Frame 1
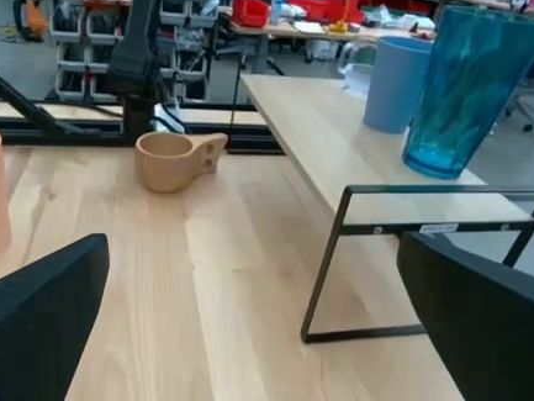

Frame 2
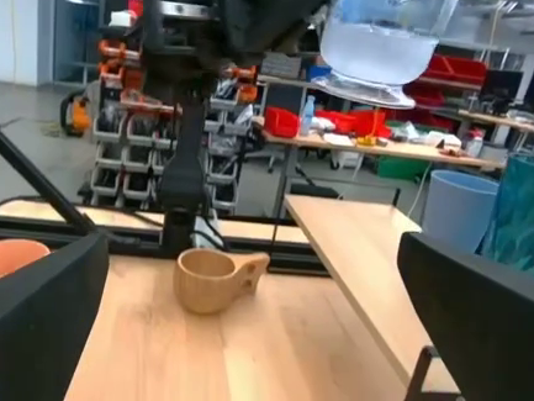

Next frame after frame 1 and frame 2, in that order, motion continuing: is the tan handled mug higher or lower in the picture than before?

lower

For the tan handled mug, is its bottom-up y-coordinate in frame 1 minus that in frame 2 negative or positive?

positive

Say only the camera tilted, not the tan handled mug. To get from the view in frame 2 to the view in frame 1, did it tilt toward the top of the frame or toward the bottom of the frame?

toward the bottom of the frame

